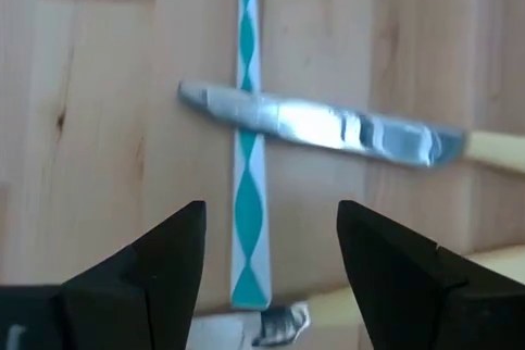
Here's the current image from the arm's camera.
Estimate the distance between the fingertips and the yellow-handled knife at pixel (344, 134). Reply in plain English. roughly 4.7 cm
